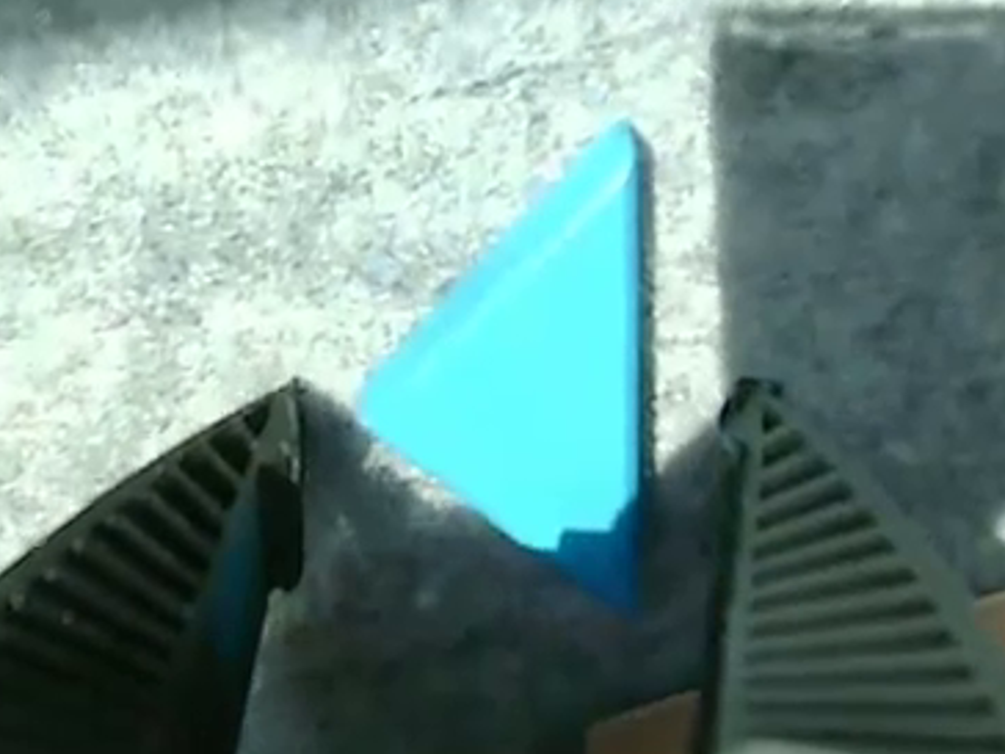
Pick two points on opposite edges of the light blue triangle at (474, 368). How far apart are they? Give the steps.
Physical span: about 2.4 cm
Endpoints: (376, 369), (641, 367)
Span in pixels = sqrt((641 - 376)^2 + (369 - 367)^2) = 265 px
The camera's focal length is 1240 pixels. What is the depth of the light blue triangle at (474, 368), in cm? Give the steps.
Depth = focal length * physical span / span in pixels = 1240 * 2.4 / 265 = 11.2 cm
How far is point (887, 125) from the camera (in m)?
0.106
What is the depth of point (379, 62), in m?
0.106
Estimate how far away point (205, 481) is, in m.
0.111
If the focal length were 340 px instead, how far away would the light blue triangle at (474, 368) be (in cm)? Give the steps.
Depth = focal length * physical span / span in pixels = 340 * 2.4 / 265 = 3.1 cm
